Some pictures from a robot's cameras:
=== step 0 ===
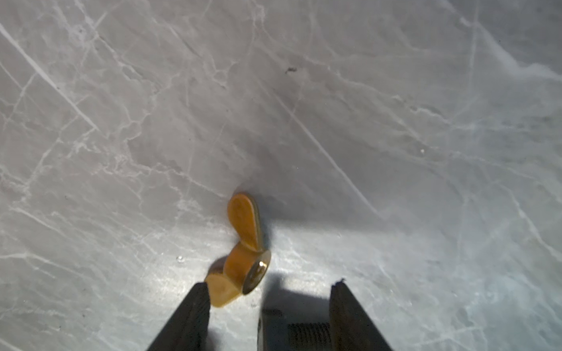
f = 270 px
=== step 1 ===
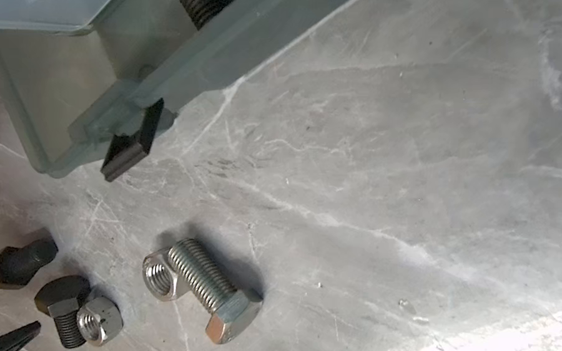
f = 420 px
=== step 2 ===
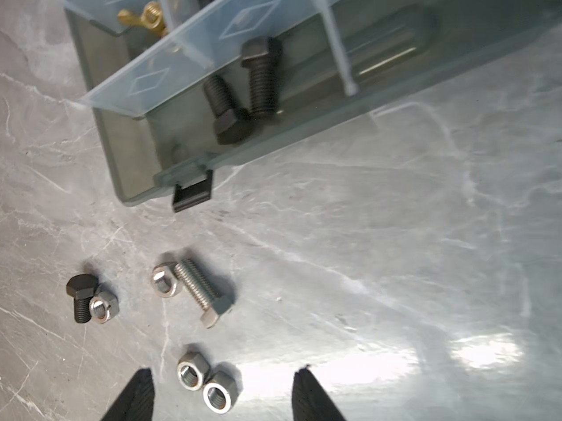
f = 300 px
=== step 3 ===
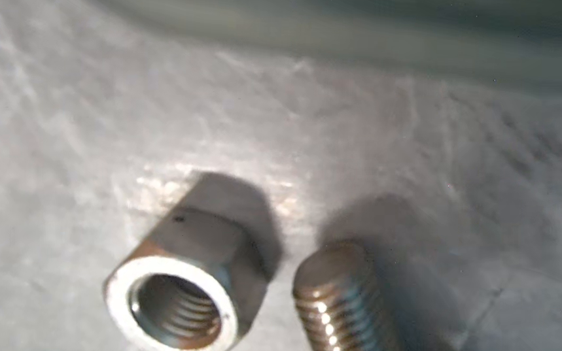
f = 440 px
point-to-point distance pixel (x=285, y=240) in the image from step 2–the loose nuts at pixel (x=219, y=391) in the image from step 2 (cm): 12.4
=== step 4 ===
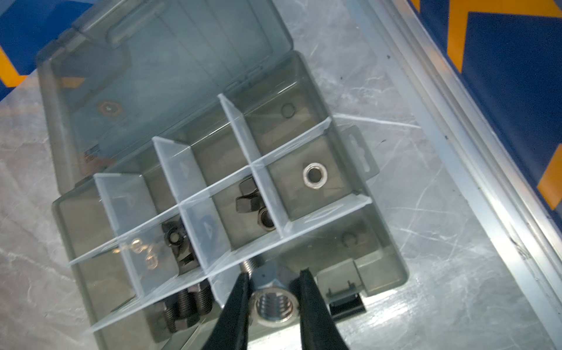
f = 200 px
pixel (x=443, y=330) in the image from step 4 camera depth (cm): 18.8
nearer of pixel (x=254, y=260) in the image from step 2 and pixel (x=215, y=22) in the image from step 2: pixel (x=215, y=22) in the image from step 2
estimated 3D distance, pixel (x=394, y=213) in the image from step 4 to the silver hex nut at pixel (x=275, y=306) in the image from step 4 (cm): 15.9
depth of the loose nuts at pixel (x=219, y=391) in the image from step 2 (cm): 22.5
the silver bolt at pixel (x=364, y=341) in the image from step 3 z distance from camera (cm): 7.9
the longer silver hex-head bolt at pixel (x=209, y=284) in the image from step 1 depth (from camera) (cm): 21.5
